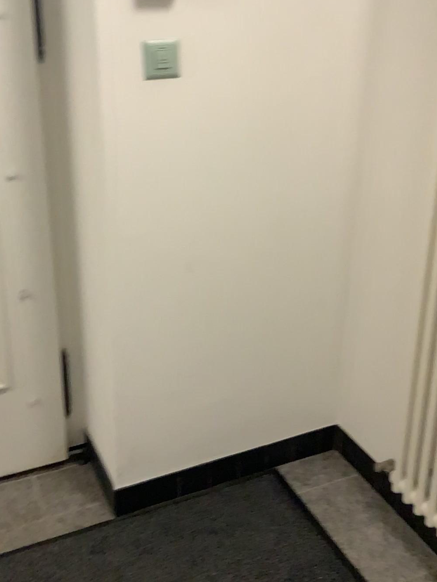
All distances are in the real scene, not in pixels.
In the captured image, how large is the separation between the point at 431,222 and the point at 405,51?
456 millimetres

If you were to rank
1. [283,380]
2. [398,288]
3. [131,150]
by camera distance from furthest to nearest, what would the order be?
[283,380]
[398,288]
[131,150]

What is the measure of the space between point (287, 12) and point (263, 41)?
9 centimetres

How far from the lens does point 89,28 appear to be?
163 cm

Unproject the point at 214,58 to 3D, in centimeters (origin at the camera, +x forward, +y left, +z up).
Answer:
(169, 1, 57)

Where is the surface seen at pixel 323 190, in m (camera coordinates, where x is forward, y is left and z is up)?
(1.98, -0.30, 0.29)

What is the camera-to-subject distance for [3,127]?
1813mm

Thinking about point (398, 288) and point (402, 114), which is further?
point (398, 288)

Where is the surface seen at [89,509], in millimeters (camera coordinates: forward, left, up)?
(2122, 377, -634)

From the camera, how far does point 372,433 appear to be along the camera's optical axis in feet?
7.07

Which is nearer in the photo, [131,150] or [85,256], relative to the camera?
[131,150]

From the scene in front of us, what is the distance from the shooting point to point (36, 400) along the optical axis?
7.17 ft

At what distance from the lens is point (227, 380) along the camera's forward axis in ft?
6.91

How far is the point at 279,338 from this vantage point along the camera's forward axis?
2131 mm

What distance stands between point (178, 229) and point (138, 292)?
19cm

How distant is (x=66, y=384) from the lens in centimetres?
226

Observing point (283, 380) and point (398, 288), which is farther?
point (283, 380)

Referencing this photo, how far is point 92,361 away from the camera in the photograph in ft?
6.77

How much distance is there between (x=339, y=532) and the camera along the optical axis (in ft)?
6.65

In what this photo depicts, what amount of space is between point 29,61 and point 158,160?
1.42 ft

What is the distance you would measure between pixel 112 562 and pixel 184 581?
206 millimetres

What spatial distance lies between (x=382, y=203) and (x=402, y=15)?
0.50 m

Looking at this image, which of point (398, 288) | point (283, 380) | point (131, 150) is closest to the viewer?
point (131, 150)
